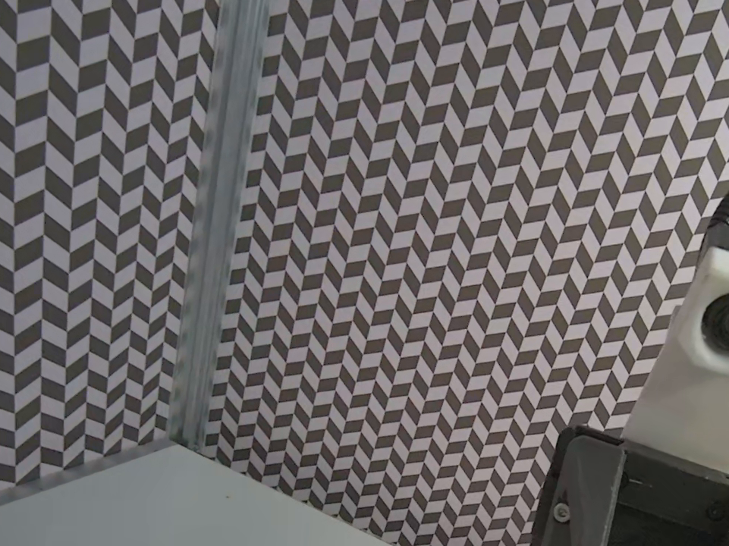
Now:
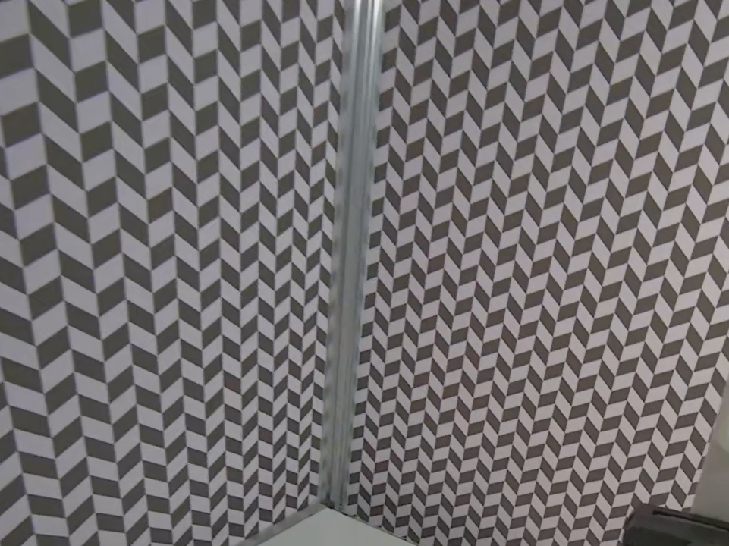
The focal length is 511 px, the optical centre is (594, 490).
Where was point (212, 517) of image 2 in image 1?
[18, 437]
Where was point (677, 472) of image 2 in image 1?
hidden
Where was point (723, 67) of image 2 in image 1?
[656, 40]
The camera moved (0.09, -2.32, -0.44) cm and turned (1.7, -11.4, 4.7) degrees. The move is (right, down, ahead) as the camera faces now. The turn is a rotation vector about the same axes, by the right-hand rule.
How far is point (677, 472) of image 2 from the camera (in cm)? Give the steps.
Same point in image 1: hidden, so can't triangulate
Estimated depth ≈ 74.4 cm
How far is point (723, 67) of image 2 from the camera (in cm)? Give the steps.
Same point in image 1: (656, 40)
Lens distortion: small, but non-square pixels can throw off triangulation
Estimated depth ≈ 57.0 cm
